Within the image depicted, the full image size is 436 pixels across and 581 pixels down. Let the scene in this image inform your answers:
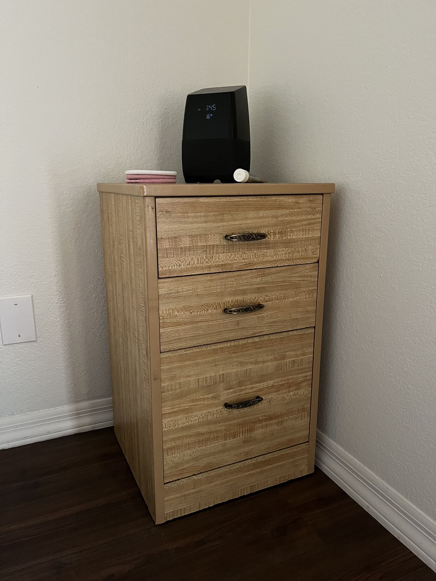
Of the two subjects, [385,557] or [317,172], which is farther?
[317,172]

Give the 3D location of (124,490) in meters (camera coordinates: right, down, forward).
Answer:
(-0.24, 0.52, 1.16)

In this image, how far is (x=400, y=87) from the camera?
0.93 m

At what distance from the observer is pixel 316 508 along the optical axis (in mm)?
1104

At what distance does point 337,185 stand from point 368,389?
0.52 meters

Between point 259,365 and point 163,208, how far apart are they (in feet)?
1.47

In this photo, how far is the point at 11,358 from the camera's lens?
1.31 metres

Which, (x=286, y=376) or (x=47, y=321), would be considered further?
(x=47, y=321)

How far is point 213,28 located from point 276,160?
450 mm

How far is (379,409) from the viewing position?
107 cm

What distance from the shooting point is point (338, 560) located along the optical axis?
0.96 meters

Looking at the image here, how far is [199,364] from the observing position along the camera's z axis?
1.00 metres

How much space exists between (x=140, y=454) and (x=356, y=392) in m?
0.56

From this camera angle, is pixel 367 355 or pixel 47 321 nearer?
pixel 367 355

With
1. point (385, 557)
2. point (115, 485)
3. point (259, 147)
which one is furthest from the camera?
point (259, 147)

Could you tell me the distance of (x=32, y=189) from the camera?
123 centimetres

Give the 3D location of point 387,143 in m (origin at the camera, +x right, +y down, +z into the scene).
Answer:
(0.37, -0.32, 0.98)

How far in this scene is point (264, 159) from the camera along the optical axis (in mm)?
1435

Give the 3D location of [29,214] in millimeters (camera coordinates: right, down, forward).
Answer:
(-524, -211, 1242)

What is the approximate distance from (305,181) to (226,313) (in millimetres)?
493

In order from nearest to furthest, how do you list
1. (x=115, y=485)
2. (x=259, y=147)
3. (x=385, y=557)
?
1. (x=385, y=557)
2. (x=115, y=485)
3. (x=259, y=147)

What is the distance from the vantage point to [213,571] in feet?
3.05

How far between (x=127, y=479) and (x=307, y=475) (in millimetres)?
488
